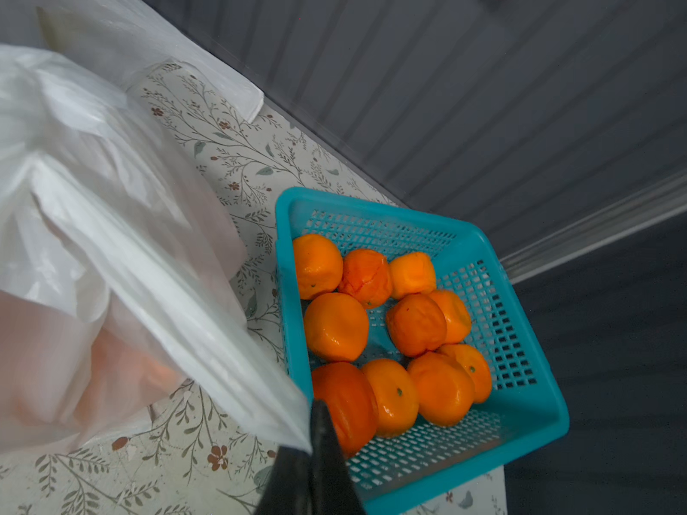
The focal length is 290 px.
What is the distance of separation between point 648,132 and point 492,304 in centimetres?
29.9

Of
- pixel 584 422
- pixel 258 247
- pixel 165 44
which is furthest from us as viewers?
pixel 584 422

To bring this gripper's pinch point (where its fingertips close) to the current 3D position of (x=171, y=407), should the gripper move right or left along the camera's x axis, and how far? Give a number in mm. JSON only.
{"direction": "left", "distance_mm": 143}

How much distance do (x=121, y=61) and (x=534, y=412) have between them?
2.219ft

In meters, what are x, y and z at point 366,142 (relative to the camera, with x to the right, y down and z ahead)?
(0.039, -0.199, 0.541)

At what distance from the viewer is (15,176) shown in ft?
0.207

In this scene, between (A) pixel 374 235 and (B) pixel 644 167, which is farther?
(B) pixel 644 167

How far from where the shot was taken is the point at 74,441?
192 millimetres

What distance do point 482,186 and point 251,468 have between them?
0.531 metres

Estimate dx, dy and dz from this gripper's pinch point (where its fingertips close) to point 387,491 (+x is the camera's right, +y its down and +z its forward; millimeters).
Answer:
(40, 107, 117)

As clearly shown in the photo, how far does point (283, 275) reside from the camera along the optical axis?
240 mm

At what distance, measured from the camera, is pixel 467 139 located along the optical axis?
0.496 meters

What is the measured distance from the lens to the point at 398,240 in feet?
1.324

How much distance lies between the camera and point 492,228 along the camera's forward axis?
603 millimetres

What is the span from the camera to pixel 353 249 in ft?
1.259

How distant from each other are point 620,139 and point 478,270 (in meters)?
0.256

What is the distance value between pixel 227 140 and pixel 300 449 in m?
0.417

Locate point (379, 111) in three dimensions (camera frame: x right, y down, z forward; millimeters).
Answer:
(59, -231, 497)

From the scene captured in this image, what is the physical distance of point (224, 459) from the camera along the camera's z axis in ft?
0.816

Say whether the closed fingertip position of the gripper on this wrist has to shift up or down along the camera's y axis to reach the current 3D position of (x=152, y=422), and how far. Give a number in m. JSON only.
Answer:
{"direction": "down", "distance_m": 0.081}

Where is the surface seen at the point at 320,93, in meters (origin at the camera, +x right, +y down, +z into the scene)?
(-0.042, -0.267, 0.498)

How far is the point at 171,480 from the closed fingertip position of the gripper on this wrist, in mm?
218

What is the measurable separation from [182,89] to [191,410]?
398 mm

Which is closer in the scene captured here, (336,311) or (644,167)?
(336,311)

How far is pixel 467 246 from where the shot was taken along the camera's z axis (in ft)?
1.508

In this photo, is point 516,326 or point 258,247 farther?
point 516,326

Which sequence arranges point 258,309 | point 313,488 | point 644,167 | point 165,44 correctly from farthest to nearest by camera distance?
point 644,167 → point 165,44 → point 258,309 → point 313,488
